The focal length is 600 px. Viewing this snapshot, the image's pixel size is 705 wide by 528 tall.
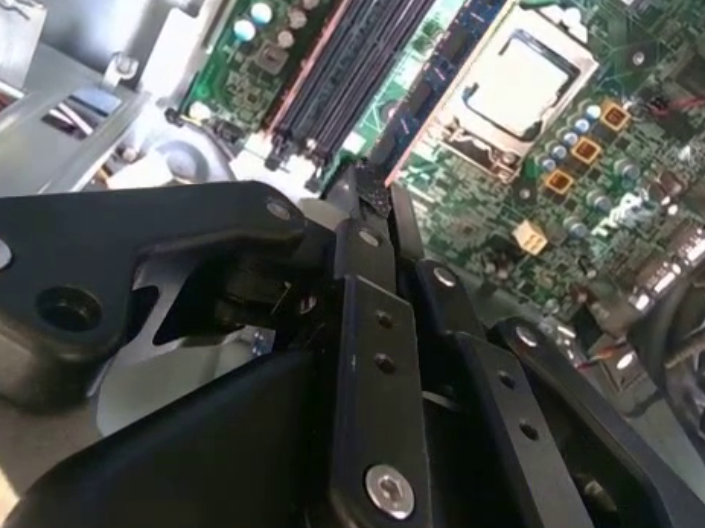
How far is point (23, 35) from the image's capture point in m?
0.199

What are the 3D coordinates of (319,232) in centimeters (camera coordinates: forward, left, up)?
(12.2, 0.7, 0.7)

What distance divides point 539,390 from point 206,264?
0.202 ft

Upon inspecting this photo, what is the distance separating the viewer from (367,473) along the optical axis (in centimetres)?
6.5

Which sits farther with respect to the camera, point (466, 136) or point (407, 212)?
point (466, 136)

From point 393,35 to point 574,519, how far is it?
20.6 cm

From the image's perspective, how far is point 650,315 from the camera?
262 millimetres

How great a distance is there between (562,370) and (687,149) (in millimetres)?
214

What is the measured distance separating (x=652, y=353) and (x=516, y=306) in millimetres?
80

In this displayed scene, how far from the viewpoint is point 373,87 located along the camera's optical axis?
249 millimetres

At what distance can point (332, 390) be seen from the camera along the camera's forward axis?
0.077 meters

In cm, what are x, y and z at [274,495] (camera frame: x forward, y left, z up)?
(6.6, 0.8, -2.5)

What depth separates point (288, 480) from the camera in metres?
0.069

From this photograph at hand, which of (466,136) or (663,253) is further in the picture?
(663,253)

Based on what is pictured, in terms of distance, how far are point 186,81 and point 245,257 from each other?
18.2cm

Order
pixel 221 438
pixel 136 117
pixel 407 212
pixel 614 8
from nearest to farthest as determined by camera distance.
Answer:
pixel 221 438
pixel 407 212
pixel 614 8
pixel 136 117

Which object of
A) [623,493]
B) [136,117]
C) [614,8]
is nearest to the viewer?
[623,493]

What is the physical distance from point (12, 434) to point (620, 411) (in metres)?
0.271

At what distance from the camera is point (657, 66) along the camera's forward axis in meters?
0.254

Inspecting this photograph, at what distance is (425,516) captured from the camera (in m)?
0.064

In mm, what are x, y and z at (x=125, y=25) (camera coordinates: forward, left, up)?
(253, 98, 103)

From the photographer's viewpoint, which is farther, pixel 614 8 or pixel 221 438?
pixel 614 8

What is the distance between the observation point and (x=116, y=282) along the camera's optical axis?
76mm
